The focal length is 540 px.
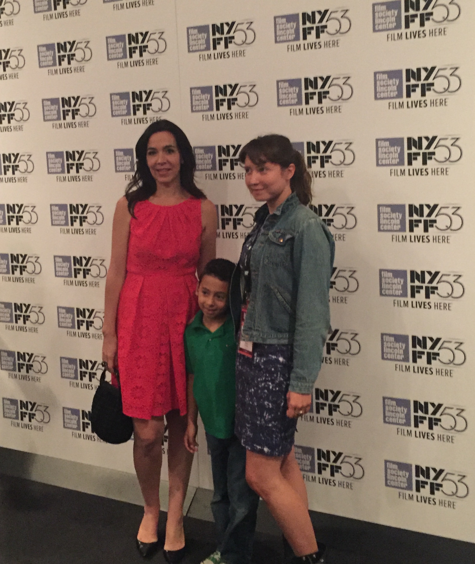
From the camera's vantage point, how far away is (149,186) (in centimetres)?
204

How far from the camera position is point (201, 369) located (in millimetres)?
1862

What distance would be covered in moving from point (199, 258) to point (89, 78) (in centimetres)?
102

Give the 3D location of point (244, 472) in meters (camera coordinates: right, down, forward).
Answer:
(0.02, 0.66, 1.85)

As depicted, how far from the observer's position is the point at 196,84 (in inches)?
87.0

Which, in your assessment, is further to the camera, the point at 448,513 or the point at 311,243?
the point at 448,513

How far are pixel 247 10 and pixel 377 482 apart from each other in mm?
1927

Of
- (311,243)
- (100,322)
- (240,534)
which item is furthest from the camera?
(100,322)

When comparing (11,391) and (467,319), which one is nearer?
(467,319)

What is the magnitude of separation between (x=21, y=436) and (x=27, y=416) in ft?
0.43

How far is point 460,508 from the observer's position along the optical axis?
2.06m

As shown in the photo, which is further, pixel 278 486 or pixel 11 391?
pixel 11 391

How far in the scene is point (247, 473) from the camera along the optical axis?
1747mm

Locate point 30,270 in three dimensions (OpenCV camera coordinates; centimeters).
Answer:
(-104, -6, 270)

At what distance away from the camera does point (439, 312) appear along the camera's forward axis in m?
1.98

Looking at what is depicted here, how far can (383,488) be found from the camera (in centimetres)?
217

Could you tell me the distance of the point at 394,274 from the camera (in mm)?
2014

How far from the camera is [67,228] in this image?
2570 mm

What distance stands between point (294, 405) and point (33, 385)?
1.77 meters

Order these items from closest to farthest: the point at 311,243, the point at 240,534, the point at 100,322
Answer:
the point at 311,243 < the point at 240,534 < the point at 100,322

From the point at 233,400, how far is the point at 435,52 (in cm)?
138

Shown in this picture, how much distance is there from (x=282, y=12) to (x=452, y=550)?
214 centimetres

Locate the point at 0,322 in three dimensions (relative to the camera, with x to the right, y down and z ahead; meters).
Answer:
(-1.25, 0.21, 2.84)
